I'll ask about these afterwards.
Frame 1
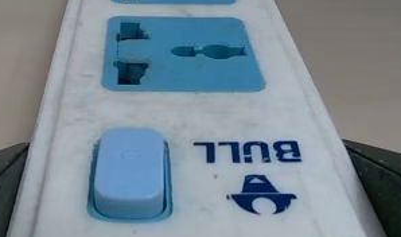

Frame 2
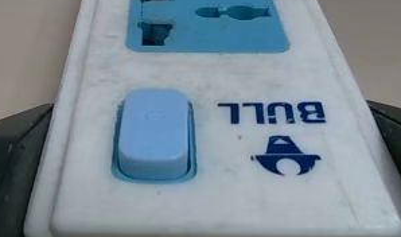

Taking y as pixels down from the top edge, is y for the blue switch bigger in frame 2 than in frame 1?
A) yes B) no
B)
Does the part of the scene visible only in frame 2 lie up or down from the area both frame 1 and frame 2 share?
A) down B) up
A)
